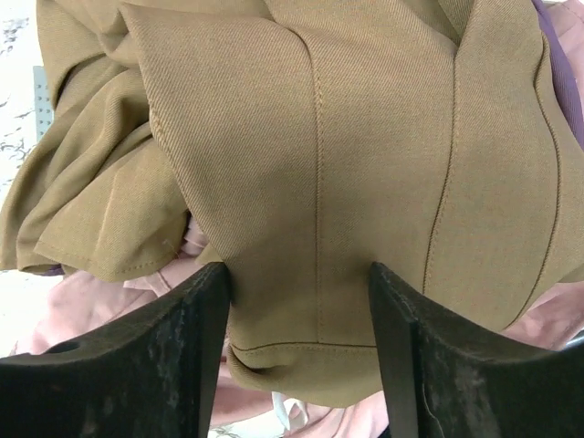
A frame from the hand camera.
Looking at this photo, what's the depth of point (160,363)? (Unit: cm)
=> 8.3 cm
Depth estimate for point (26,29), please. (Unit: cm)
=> 29.8 cm
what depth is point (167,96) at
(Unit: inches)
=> 4.1 in
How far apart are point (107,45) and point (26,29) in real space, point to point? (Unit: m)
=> 0.206 m
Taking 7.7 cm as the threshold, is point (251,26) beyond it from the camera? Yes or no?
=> yes
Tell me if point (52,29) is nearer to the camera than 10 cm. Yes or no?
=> no
